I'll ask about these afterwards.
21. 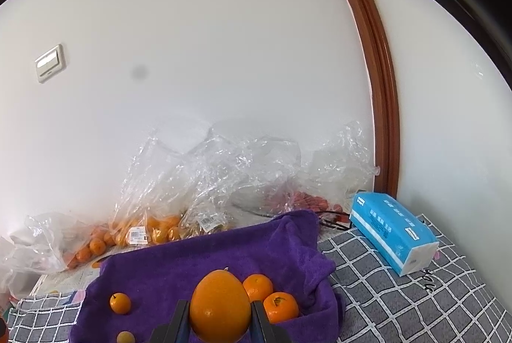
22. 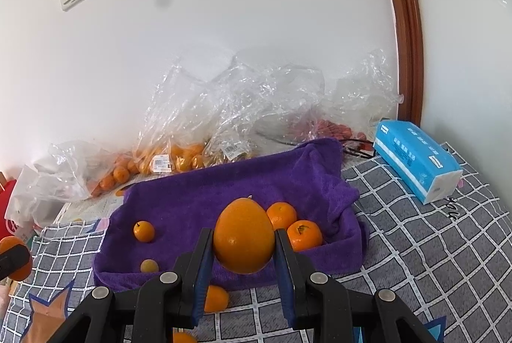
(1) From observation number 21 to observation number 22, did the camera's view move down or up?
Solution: down
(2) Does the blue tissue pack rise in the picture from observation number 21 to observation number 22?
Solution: yes
